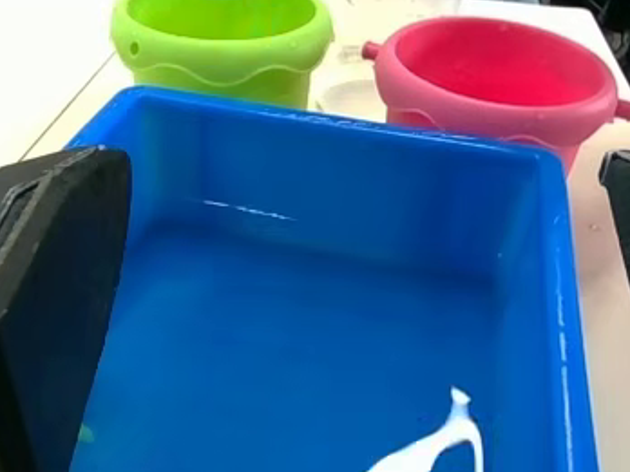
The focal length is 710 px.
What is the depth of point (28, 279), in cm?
6.2
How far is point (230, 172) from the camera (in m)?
0.32
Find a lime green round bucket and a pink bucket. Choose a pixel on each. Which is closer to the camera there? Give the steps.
Lime green round bucket: pixel (250, 46), depth ≈ 32.8 cm
Pink bucket: pixel (464, 75), depth ≈ 38.8 cm
Depths: 32.8 < 38.8
Closer to the camera: lime green round bucket
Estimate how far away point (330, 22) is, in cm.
36.3
